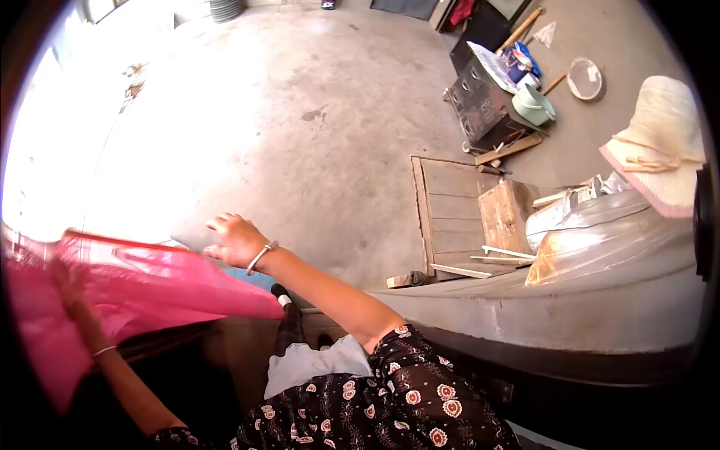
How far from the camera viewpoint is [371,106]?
1.668 metres

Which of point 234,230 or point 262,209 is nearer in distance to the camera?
point 234,230

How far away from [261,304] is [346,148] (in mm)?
1111

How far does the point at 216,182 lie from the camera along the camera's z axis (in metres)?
1.275

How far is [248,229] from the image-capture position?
0.988 ft

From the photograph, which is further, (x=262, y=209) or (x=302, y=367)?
(x=262, y=209)

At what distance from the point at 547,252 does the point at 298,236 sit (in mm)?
1190

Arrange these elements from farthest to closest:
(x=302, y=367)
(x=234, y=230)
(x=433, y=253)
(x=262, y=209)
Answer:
1. (x=433, y=253)
2. (x=262, y=209)
3. (x=302, y=367)
4. (x=234, y=230)

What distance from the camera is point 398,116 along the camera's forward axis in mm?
1654

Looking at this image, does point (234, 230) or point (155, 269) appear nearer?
point (234, 230)

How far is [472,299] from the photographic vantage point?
0.370m

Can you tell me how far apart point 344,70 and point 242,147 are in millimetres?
1117

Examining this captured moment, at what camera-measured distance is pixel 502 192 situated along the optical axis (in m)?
1.391

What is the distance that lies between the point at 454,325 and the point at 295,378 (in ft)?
1.152

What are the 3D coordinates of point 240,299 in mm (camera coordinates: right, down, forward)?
(-408, 261, 692)

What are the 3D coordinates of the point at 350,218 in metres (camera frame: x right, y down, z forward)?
(-0.055, -0.032, 1.382)

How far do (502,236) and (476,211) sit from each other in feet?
1.056

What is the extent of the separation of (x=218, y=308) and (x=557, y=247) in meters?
0.907

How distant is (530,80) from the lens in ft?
3.728

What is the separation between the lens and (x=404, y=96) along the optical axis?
1.778 metres

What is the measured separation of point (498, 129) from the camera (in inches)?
54.15

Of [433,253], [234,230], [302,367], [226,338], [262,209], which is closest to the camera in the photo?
[234,230]

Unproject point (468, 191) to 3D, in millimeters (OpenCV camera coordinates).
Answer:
(854, -251, 1667)
